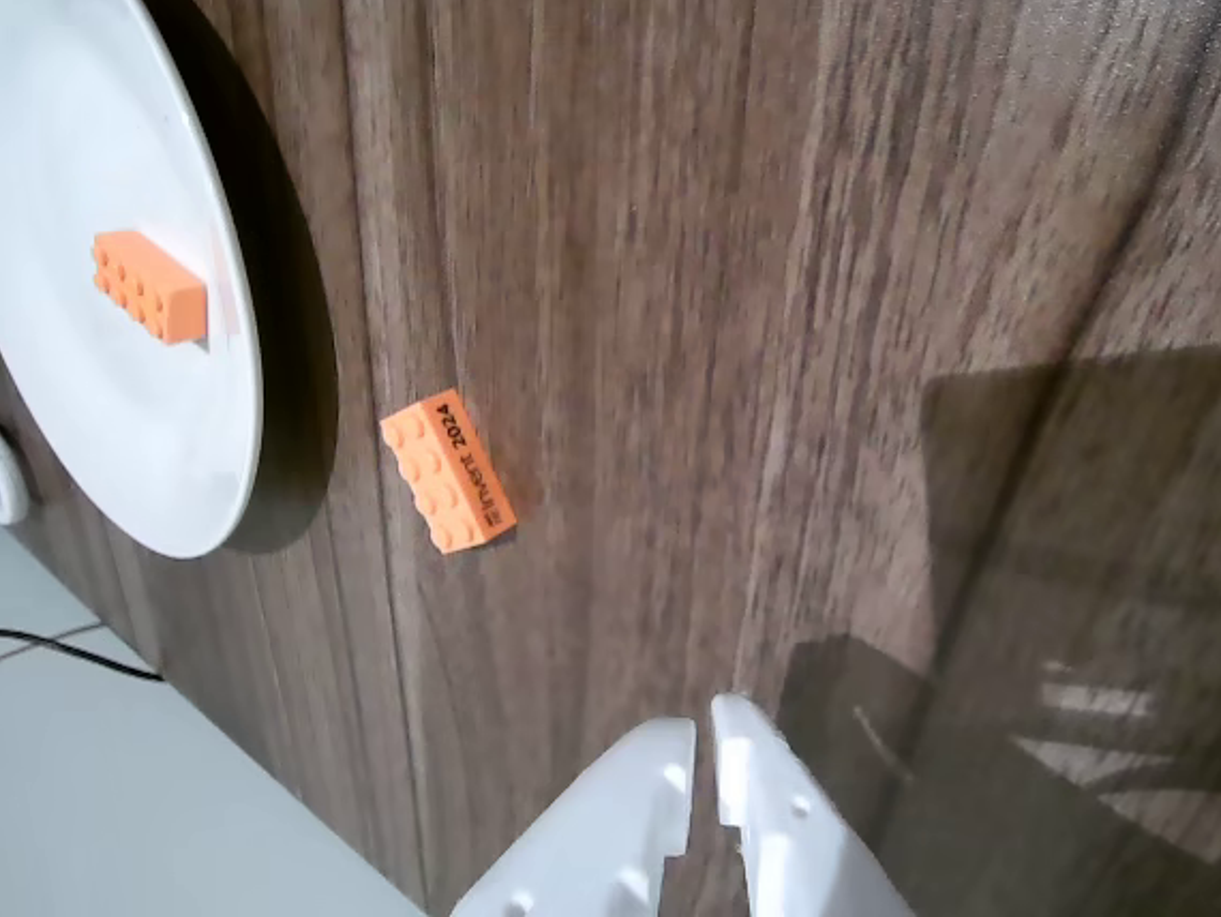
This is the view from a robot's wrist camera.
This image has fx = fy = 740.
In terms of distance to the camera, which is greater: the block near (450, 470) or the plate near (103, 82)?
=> The plate.
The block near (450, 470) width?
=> 2.0 centimetres.
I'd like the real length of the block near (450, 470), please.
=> 3.5 centimetres.
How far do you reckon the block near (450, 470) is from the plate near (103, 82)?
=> 15.6 centimetres.
